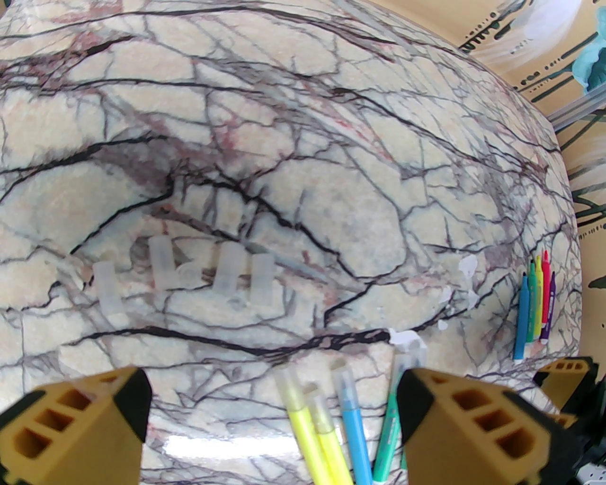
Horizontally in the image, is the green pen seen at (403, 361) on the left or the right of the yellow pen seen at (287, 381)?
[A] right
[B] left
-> A
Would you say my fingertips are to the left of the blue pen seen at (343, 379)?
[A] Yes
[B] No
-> A
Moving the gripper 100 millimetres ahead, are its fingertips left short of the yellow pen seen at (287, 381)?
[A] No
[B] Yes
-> A
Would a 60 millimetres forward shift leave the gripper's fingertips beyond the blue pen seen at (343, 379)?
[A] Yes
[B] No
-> B
